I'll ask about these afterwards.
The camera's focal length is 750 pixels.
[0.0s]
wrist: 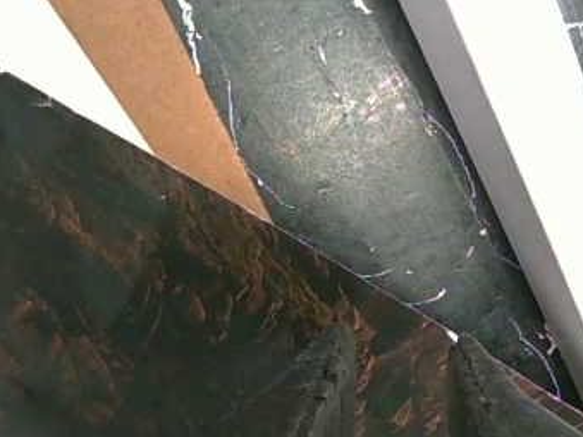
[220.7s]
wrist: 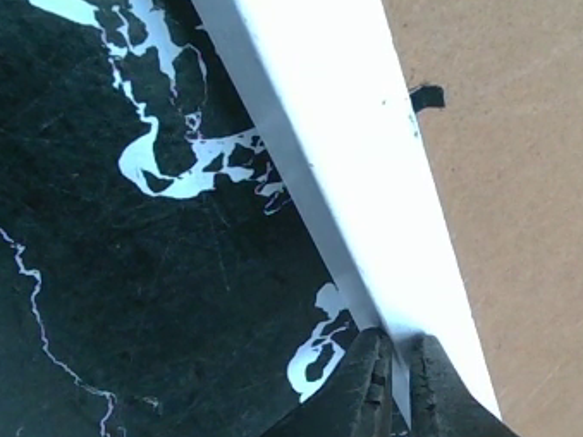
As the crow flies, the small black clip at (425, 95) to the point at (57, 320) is 7.3 centimeters.
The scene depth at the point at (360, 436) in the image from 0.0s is 16.9 centimeters.
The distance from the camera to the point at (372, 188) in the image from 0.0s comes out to 16.2 centimeters.
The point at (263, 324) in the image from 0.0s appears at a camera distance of 15.9 centimeters.
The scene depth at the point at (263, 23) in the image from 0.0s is 14.7 centimeters.
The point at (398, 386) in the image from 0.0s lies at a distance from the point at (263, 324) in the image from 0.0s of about 3.4 centimeters.
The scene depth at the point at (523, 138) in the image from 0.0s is 13.9 centimeters.
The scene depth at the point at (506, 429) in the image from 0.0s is 8.8 centimeters.
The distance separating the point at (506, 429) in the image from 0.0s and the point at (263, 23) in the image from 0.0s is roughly 9.2 centimeters.
